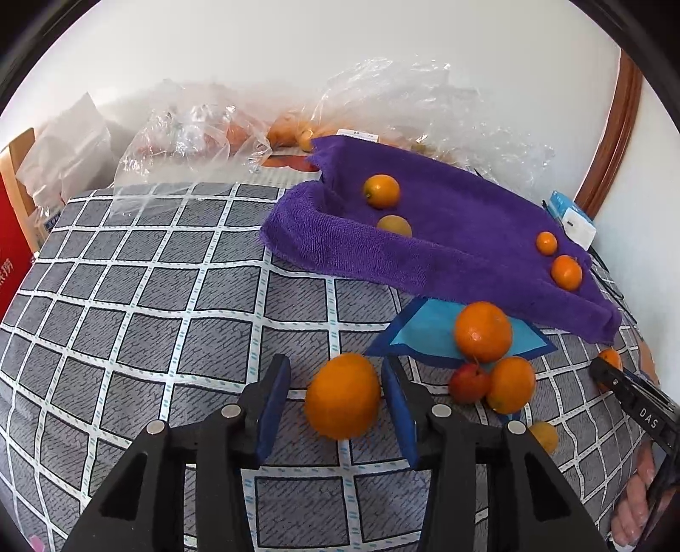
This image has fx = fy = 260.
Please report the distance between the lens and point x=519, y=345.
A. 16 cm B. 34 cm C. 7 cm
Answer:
A.
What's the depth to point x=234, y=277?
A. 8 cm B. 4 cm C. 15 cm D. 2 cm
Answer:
C.
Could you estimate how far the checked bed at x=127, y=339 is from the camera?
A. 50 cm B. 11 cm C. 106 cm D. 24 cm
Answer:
B.
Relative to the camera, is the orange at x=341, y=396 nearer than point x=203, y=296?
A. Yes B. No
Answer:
A.
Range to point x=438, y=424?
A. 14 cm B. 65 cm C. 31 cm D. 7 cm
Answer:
D.
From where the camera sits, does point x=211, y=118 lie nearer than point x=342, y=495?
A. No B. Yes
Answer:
A.
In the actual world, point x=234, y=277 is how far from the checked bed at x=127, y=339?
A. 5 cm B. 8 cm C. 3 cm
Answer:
B.
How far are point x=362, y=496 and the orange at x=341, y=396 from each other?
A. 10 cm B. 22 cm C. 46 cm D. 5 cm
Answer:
D.
